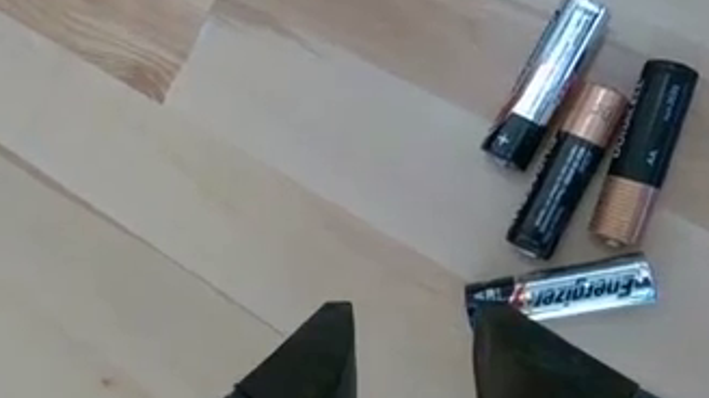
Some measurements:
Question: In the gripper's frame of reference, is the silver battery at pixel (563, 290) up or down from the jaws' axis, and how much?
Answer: Down: 2.8 cm

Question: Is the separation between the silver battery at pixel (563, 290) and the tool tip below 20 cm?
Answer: Yes

